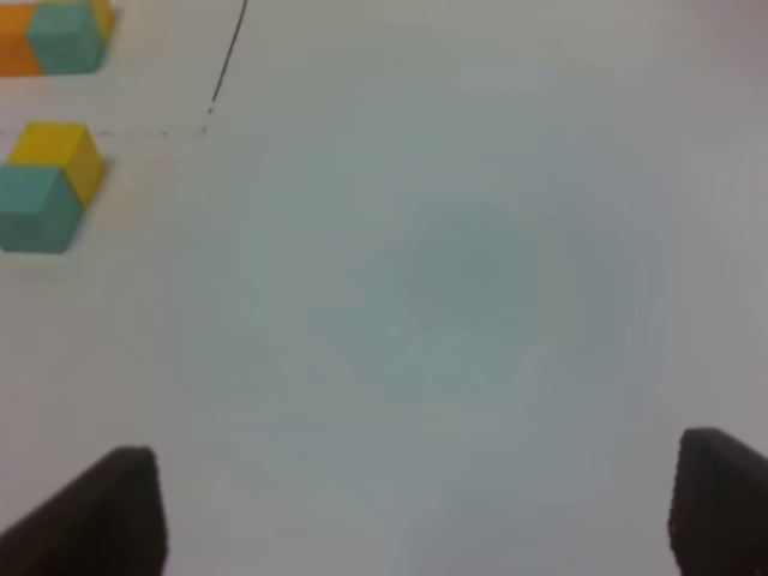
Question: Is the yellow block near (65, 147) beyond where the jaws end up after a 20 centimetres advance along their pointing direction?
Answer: yes

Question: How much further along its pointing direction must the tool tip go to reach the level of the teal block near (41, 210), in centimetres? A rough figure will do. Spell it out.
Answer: thirty-one centimetres

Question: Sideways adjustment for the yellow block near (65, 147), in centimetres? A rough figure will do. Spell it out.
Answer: nineteen centimetres left

